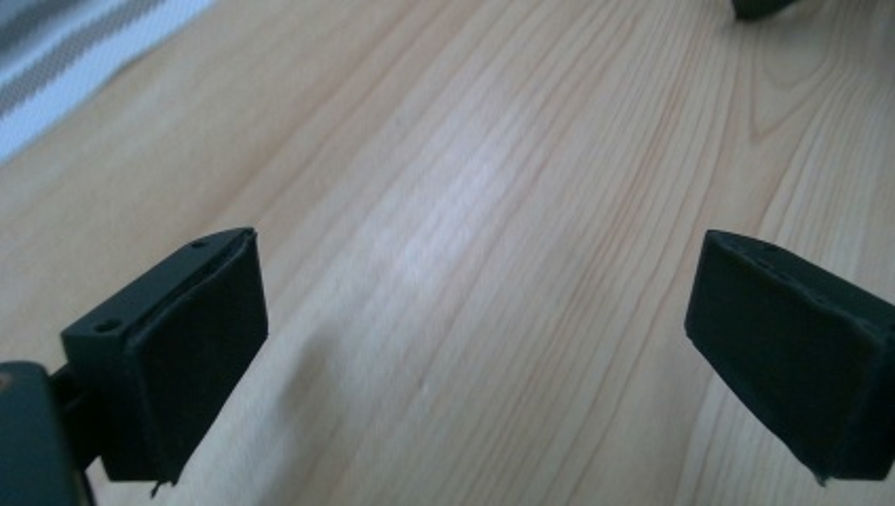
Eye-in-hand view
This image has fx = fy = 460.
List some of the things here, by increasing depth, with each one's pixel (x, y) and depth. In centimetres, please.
- black plastic object: [163, 355]; 7.1 cm
- black plastic object: [805, 348]; 7.7 cm

